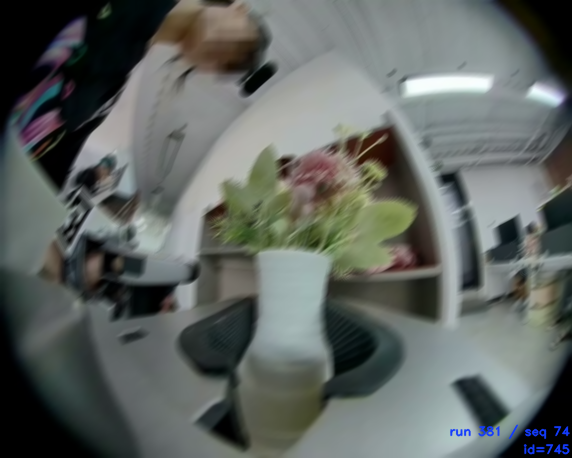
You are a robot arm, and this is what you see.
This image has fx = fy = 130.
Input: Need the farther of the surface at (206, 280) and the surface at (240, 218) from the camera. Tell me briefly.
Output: The surface at (206, 280) is the more distant one.
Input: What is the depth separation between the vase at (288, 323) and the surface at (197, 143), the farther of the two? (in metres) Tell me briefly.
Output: That's about 1.644 m.
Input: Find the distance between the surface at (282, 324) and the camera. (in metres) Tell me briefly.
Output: Its depth is about 0.080 m.
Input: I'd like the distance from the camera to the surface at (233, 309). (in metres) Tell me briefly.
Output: Looks like 0.076 m.
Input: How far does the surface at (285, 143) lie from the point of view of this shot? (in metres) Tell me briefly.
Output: Somewhere near 0.622 m.
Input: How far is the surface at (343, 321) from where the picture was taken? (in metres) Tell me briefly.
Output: Its depth is about 0.070 m.
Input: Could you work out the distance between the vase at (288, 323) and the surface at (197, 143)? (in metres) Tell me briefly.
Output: 2.615 m or so.
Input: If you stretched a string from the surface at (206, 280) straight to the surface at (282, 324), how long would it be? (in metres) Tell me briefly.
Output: Estimated: 0.741 m.
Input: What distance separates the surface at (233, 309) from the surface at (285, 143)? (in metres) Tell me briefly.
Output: Roughly 0.732 m.
